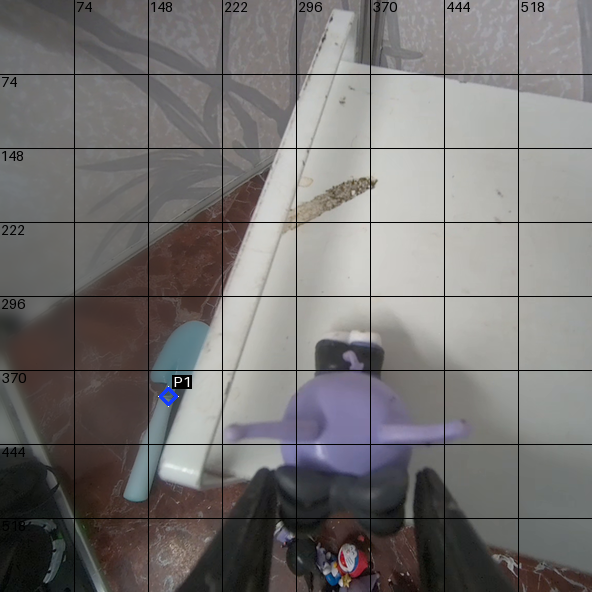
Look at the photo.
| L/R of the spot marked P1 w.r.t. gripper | left |
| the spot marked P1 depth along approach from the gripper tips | 26.4 cm |
